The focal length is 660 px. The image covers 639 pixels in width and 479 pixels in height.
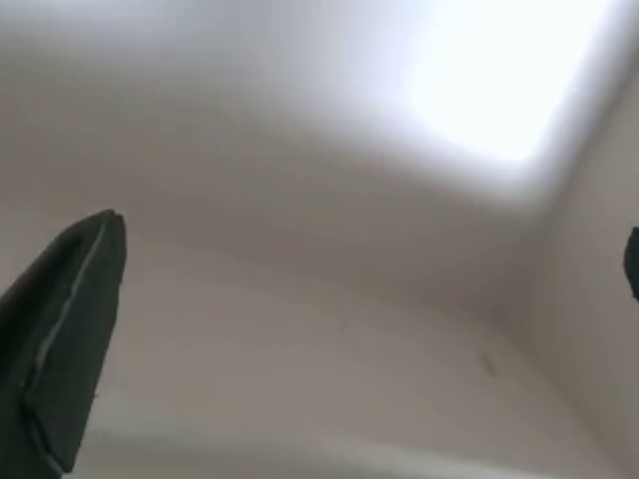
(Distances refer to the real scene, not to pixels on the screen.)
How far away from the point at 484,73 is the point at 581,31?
0.04 m

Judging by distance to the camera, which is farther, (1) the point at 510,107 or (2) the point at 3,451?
(1) the point at 510,107

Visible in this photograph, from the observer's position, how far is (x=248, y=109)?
0.28 metres

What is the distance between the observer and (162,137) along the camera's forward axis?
282 millimetres

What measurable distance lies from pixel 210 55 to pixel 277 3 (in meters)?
0.03

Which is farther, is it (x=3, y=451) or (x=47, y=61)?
(x=47, y=61)

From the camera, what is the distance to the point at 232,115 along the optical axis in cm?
28.1

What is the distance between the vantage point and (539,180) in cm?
30.9

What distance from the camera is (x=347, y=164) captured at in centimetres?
29.7

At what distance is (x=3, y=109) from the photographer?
270 mm

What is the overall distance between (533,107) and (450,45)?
0.05 m

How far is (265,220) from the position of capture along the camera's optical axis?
0.981 feet

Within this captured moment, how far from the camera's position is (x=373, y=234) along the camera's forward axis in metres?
0.31

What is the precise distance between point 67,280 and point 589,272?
0.23 meters

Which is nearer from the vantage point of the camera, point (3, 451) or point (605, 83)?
point (3, 451)

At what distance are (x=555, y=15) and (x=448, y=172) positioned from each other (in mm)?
80

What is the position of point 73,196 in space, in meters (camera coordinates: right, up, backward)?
(-0.106, 0.018, -0.286)

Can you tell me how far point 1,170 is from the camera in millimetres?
278

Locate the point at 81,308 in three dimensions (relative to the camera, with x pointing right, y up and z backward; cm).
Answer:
(-3.6, -1.1, -10.0)

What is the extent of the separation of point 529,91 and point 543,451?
15.5 cm

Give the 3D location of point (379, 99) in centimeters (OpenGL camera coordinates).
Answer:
(2.6, 6.0, -28.6)
